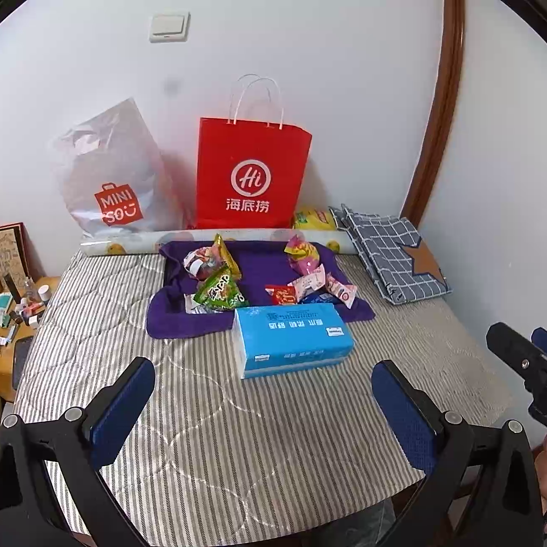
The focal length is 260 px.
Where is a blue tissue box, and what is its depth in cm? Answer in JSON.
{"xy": [273, 338], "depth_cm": 32.4}
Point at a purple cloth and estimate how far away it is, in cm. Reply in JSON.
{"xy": [261, 261], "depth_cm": 54.5}
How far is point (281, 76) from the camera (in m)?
0.471
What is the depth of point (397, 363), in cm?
38.7
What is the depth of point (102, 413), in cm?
6.5
